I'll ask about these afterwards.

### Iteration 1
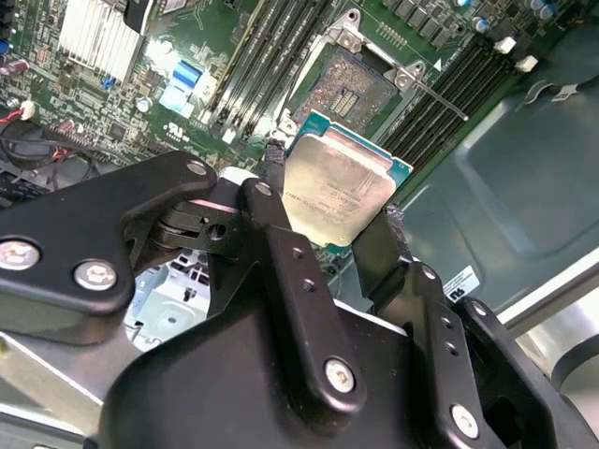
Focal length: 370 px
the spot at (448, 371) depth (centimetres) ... 7.7

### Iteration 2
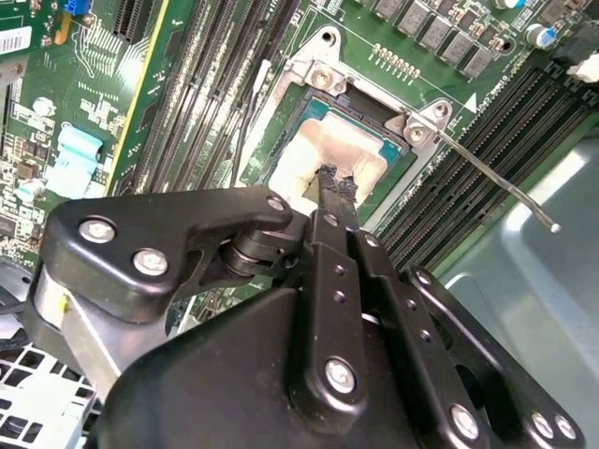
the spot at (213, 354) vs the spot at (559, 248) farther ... spot at (559, 248)
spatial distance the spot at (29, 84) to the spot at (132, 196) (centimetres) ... 11.6
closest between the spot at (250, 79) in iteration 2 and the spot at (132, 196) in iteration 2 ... spot at (132, 196) in iteration 2
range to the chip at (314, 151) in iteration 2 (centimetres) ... 15.9
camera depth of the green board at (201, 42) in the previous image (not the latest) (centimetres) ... 24.5
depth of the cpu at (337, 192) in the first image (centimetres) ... 14.3
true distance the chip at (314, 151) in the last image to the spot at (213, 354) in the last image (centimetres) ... 11.3
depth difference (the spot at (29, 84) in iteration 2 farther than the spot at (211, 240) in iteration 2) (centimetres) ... 5.8
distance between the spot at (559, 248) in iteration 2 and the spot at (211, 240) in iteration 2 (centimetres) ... 14.6
